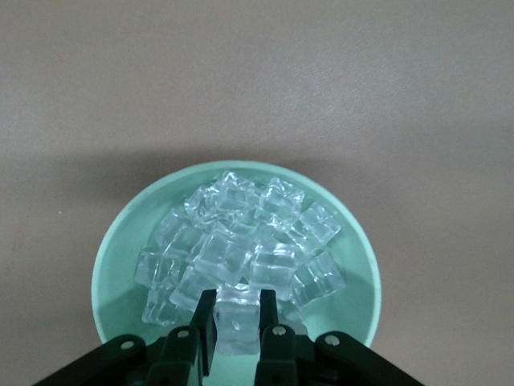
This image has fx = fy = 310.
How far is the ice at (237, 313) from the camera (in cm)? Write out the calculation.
Real size ≈ 3.3 cm
Endpoints: (237, 285), (237, 354)
Size in the image = 354 - 285 = 69 px
Distance = focal length · real size / size in the image = 310 · 3.3 / 69 = 14.8 cm
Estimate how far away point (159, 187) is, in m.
0.141
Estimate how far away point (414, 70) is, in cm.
17.7
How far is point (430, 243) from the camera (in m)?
0.194
